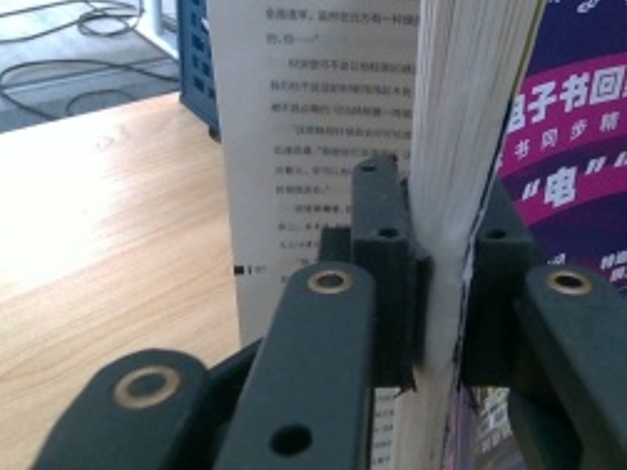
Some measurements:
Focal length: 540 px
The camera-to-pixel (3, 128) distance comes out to 152.9 centimetres.
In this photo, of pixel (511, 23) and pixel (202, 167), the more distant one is pixel (202, 167).
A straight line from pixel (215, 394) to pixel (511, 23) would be 5.8 centimetres long.
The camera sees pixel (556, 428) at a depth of 6.9 centimetres.
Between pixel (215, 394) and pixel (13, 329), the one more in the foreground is pixel (215, 394).
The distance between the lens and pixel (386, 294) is 8.2 centimetres.
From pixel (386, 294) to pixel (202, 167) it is 35.8 centimetres.
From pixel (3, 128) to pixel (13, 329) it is 143.4 centimetres.
